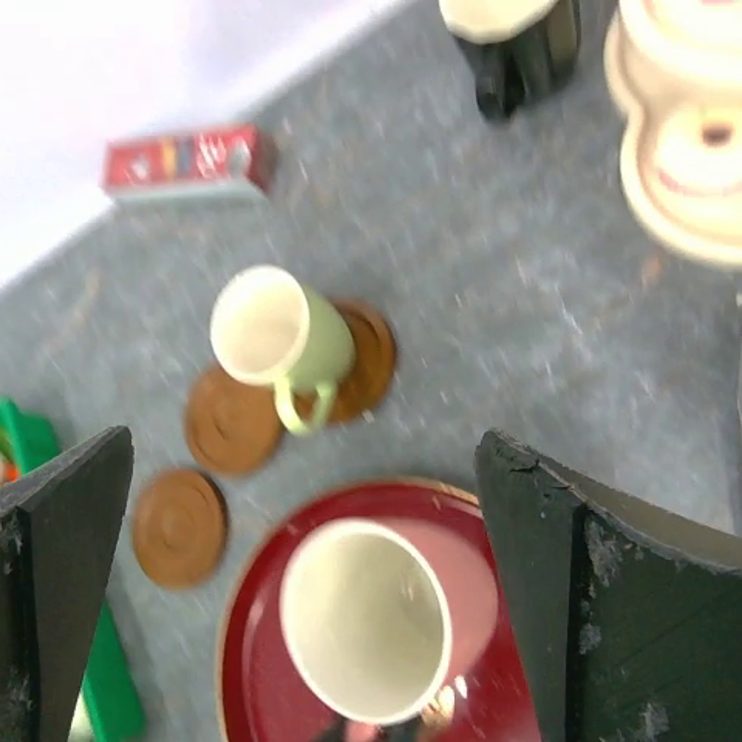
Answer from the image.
Q1. If the right half of the photo were blacked out, could you still see the black mug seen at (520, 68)?
A1. No.

Q2. If the gripper moved sideways into the black mug, which side of the gripper, left or right, would trail behind the contact, as the camera sees it?
A2. Left.

